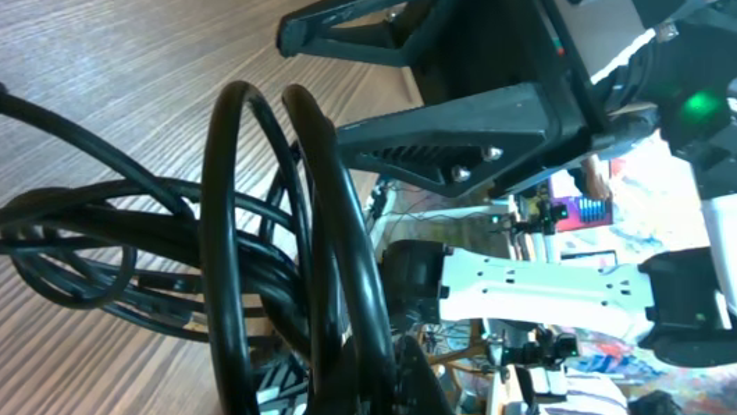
Prompt: How much distance separates the camera from the surface at (520, 410)?
[a] 118.8 inches
[b] 58.2 inches
[c] 28.5 inches
Response: b

Prompt: how much further is the surface at (530, 410) than the surface at (235, 350) from the cam
[a] 58.6 inches
[b] 25.4 inches
[c] 89.0 inches
[d] 38.6 inches
Response: a

Prompt: i need the depth for the surface at (245, 159)
[a] 28.8 inches
[b] 17.7 inches
[c] 10.9 inches
[d] 46.9 inches
Response: b

Prompt: Give an estimate of the distance between the surface at (235, 350) and the surface at (530, 410).
[a] 18.3 inches
[b] 9.5 inches
[c] 35.4 inches
[d] 68.5 inches
Response: d

Prompt: How far back from the lens is the surface at (408, 137)?
[a] 10.4 inches
[b] 3.1 inches
[c] 5.6 inches
Response: c

